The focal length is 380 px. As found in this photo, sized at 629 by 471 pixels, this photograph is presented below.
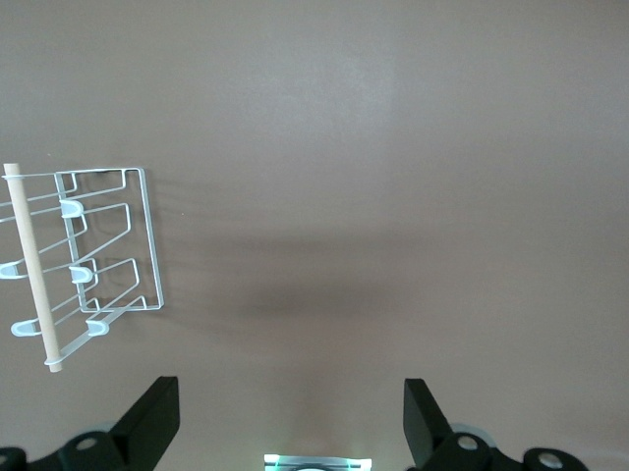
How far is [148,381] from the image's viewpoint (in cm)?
67.5

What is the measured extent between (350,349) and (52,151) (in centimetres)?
57.4

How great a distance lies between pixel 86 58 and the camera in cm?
55.4

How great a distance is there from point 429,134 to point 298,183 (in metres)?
0.213

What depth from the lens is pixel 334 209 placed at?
1.971 feet

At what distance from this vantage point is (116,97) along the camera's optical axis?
566mm

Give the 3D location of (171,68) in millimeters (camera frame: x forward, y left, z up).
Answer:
(556, 215, 253)

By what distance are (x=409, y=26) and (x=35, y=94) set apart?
0.560 metres

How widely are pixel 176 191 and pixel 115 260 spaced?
15.8 centimetres

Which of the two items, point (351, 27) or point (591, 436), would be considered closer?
point (351, 27)

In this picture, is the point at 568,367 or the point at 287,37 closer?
the point at 287,37

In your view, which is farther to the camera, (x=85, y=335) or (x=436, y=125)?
(x=436, y=125)

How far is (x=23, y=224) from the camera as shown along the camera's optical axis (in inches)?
16.22

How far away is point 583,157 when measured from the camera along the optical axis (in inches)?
22.71

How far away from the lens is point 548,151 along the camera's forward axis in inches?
22.65

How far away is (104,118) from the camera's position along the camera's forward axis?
57.3 cm

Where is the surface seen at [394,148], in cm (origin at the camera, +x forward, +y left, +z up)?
(57.8, -11.7, 13.9)

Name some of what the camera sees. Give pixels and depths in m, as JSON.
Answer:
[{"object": "pale wooden rod", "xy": [30, 270], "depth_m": 0.427}]
